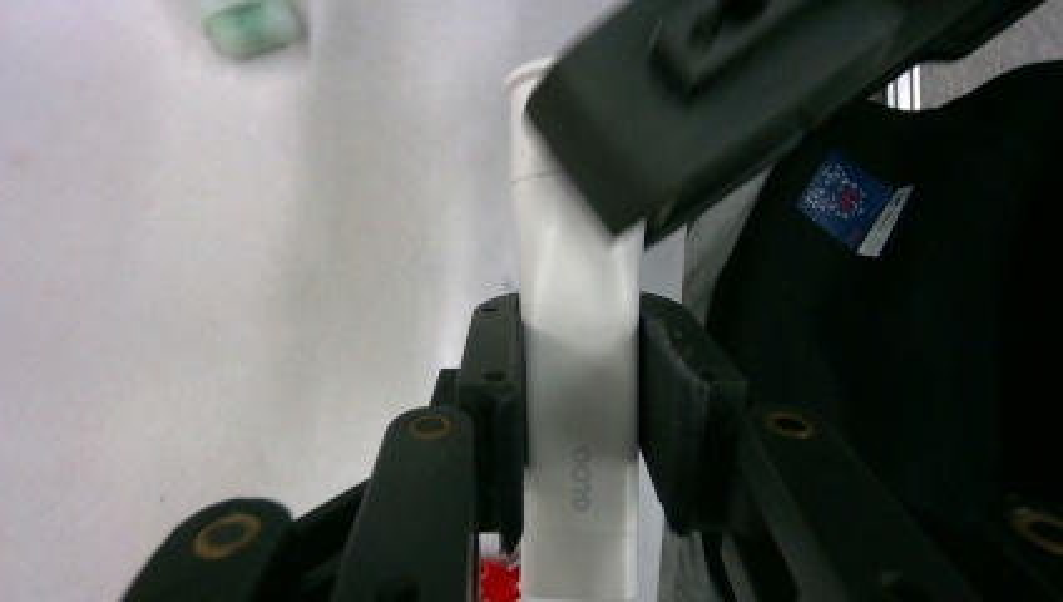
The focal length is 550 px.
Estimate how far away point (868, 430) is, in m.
0.268
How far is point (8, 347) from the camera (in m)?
0.134
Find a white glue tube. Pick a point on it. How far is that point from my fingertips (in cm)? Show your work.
Where the fingertips would meet: pixel (577, 337), depth ≈ 11.4 cm
White glue tube: pixel (577, 259), depth ≈ 7.9 cm
Ahead = object depth − fingertip depth = 7.9 − 11.4 = -3.5 cm
Right of the fingertips ≈ -0.3 cm
Down from the fingertips ≈ -1.4 cm
Straight-line distance = √(ahead² + right² + down²) = √((-3.5)² + (-0.3)² + (-1.4)²) = 3.8 cm
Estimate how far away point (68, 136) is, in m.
0.139
